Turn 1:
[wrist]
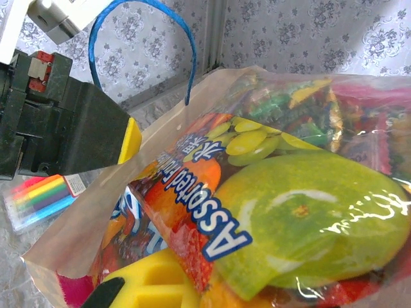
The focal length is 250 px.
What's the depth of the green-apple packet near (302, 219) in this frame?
60 mm.

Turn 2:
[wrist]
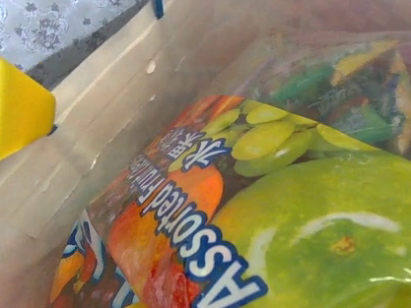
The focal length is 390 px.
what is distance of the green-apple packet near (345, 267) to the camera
57 mm.

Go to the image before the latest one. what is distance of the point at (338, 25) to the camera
456 mm.

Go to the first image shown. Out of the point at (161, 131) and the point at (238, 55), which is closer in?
The point at (161, 131).

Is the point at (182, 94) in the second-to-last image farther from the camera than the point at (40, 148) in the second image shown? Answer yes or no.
Yes.

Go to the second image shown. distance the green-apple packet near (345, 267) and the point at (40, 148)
139 mm.

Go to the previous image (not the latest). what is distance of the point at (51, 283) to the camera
162 mm.

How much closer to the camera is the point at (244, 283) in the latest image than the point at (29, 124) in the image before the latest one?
61 mm.

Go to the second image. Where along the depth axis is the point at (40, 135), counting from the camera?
143 mm.

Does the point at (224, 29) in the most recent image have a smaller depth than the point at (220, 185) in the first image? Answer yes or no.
No.

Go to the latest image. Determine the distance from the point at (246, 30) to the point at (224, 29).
17 mm.

